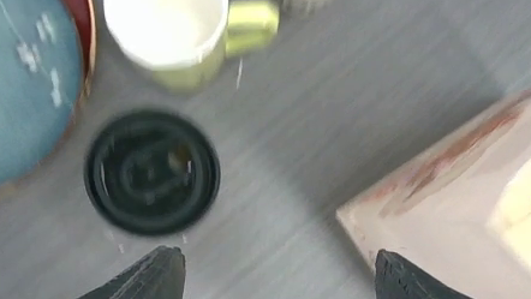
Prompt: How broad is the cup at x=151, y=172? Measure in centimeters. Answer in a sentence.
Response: The width across the cup at x=151, y=172 works out to 8.4 centimeters.

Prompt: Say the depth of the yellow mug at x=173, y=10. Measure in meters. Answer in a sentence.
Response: The yellow mug at x=173, y=10 is at a depth of 0.339 meters.

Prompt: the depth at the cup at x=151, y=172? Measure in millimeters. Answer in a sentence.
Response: In camera coordinates, the cup at x=151, y=172 has a depth of 304 millimeters.

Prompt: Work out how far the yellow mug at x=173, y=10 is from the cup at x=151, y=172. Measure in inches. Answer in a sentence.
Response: The Euclidean distance from the yellow mug at x=173, y=10 to the cup at x=151, y=172 measures 4.9 inches.

